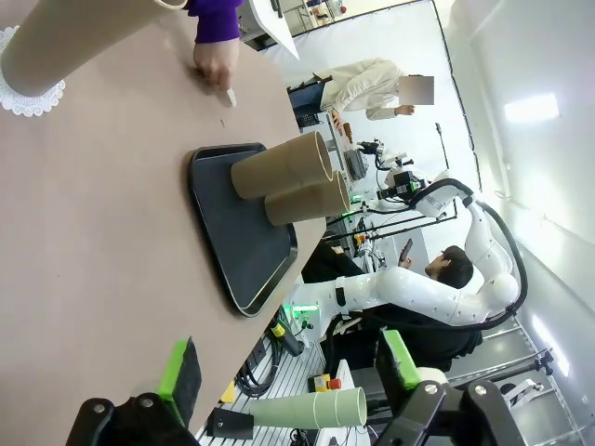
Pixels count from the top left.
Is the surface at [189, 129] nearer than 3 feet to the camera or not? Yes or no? Yes
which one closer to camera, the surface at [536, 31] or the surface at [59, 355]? The surface at [59, 355]
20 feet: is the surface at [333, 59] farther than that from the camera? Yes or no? No
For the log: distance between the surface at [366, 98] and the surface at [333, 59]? 3.1 feet
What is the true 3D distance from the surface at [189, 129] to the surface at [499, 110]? 12.2 feet
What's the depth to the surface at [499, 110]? 10.1 feet
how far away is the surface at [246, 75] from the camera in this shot 2.5 feet
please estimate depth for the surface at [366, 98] 8.0 feet
